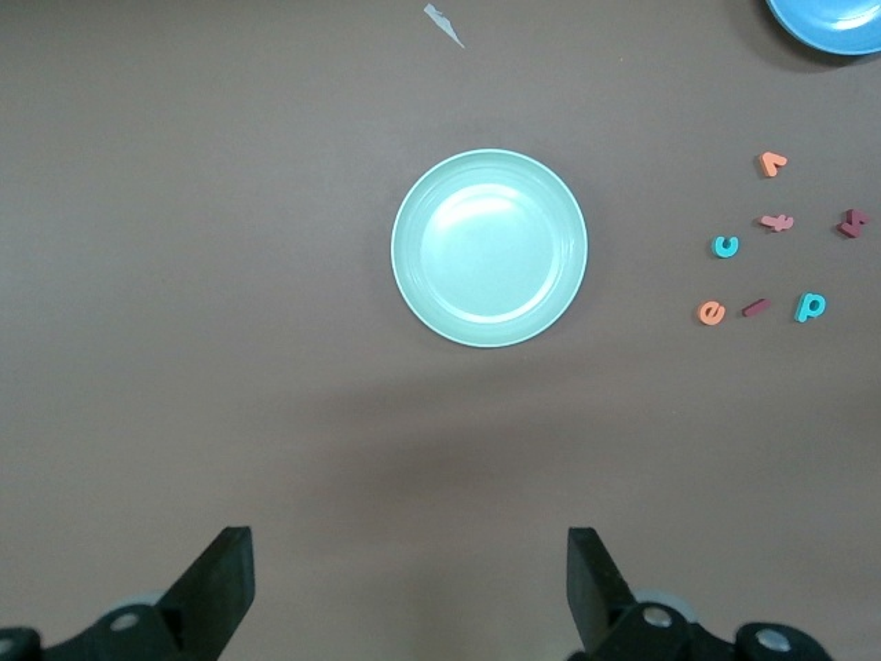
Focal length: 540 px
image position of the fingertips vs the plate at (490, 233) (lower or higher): Lower
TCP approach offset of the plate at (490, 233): 402 mm
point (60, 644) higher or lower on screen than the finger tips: Lower
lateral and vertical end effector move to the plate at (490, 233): Right by 57 mm; up by 134 mm
